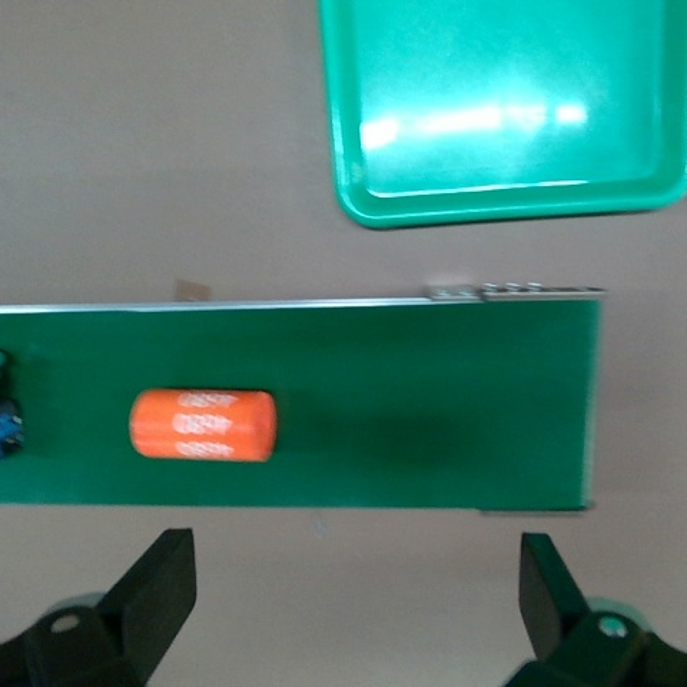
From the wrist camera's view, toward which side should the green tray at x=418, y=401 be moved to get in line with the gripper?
Left.

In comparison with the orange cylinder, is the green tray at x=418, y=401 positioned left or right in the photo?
Right.

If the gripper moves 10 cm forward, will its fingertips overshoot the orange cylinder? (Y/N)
N.

